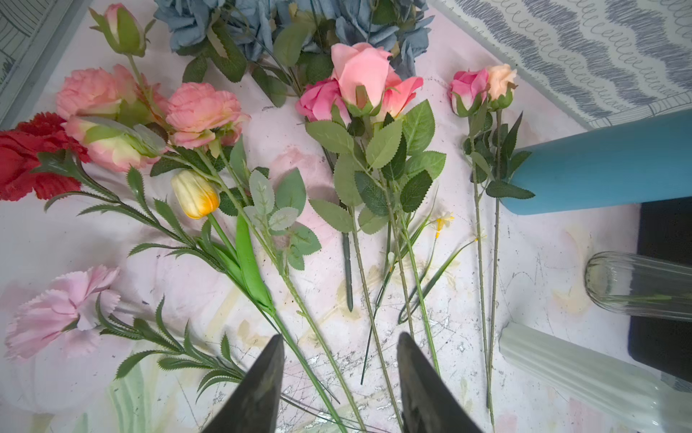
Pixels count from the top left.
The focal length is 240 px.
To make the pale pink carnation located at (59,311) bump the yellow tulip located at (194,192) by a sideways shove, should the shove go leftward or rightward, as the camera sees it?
Rightward.

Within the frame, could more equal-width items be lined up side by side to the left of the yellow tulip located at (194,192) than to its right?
No.

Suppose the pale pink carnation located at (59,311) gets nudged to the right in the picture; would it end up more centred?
Yes.

